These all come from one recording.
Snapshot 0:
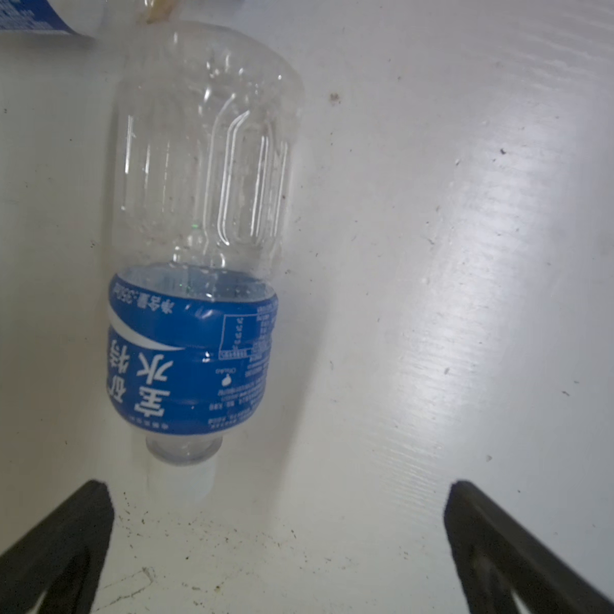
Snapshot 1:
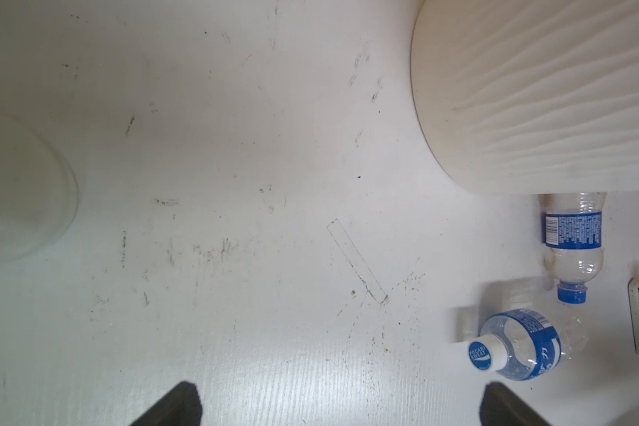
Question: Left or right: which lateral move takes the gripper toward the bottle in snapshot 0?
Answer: Left.

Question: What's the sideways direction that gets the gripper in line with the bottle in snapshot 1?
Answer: Right.

